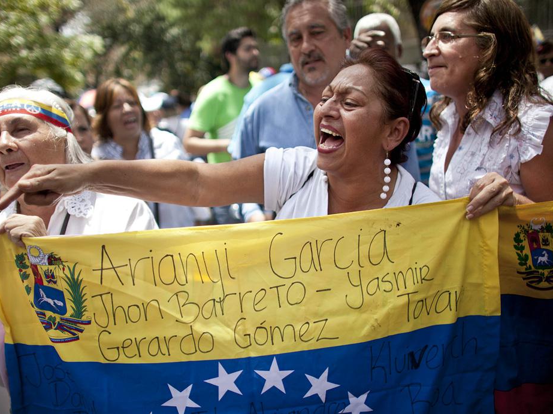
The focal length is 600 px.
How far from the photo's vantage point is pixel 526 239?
2431 millimetres

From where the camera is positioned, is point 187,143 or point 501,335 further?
point 187,143

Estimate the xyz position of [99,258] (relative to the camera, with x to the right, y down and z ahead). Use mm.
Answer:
(-648, 188, 2188)

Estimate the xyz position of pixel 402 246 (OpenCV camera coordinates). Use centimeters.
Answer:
(48, 15, 231)

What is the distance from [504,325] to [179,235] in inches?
53.5

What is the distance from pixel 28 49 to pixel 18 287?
4.92 meters

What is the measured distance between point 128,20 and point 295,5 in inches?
917

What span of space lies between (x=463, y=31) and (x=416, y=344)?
1.35 metres

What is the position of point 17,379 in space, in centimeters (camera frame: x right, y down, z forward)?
(-95, 64, 219)

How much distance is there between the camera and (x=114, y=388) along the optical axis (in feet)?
7.05

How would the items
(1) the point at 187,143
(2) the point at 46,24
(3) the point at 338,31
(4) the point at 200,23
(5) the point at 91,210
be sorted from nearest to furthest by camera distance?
1. (5) the point at 91,210
2. (3) the point at 338,31
3. (1) the point at 187,143
4. (2) the point at 46,24
5. (4) the point at 200,23

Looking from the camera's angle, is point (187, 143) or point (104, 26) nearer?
point (187, 143)

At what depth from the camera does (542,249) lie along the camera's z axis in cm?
245

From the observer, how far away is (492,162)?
2493mm

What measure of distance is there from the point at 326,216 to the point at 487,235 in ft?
2.08

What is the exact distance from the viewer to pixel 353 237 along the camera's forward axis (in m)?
2.27

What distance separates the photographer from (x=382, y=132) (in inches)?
96.5

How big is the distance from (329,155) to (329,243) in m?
0.36

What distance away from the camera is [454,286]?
2.33 metres

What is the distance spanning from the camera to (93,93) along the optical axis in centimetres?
1174

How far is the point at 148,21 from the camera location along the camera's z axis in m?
25.0

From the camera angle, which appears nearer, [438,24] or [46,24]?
[438,24]

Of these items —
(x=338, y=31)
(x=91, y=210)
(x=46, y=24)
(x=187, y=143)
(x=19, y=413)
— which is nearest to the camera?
(x=19, y=413)
